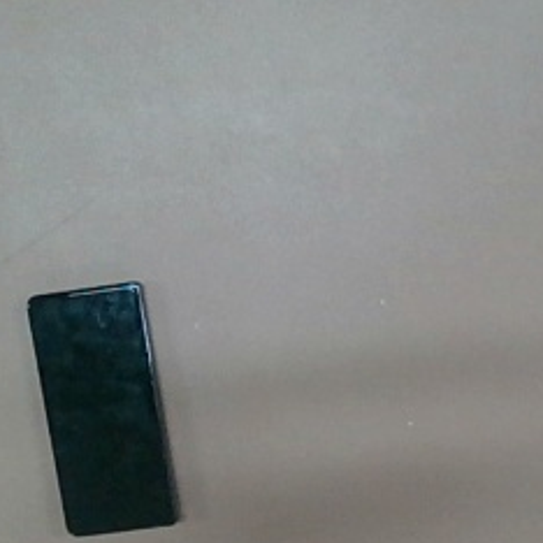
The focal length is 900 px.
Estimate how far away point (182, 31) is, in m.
0.54
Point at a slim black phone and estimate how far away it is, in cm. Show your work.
Location: (100, 407)
Opposite edges: (83, 290), (124, 530)
Size in the image = √((124 - 83)² + (530 - 290)²) = 243 px
Real size ≈ 15.6 cm
Depth = focal length × real size / size in the image = 900 × 15.6 / 243 = 57.8 cm
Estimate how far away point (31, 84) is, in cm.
54.1
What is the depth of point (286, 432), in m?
0.58
